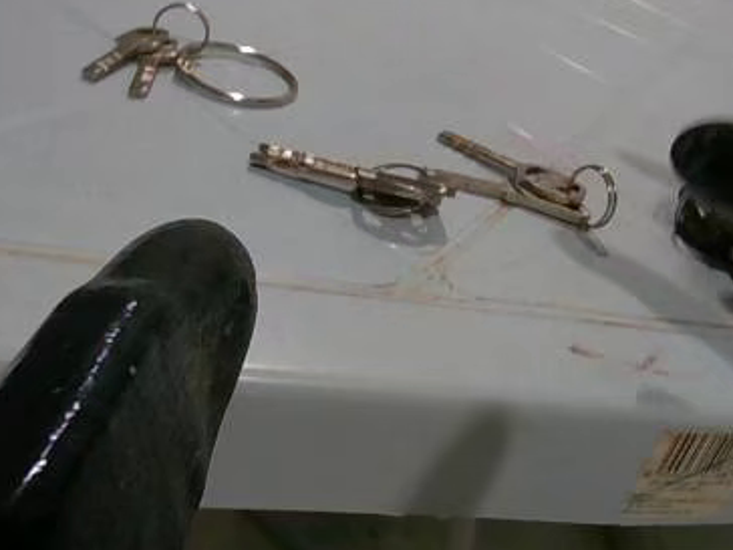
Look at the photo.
(1) Judging from the image, how far is the surface at (238, 331) from the keys at (532, 182)? Answer in millimeters. Return JSON.
Solution: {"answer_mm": 186}
(2) Not the pixel distance, the real one: how far is the surface at (526, 180) from the surface at (317, 434)? Answer in millimeters. Return JSON.
Solution: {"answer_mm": 122}
(3) I need the actual distance from the surface at (47, 182) to the surface at (1, 297), not the on-screen one. Answer in millimeters. Return JSON.
Solution: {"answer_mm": 47}
(4) So how far away from us is the keys at (532, 182) in this picture? Answer in millimeters. Return JSON.
Solution: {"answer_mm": 267}
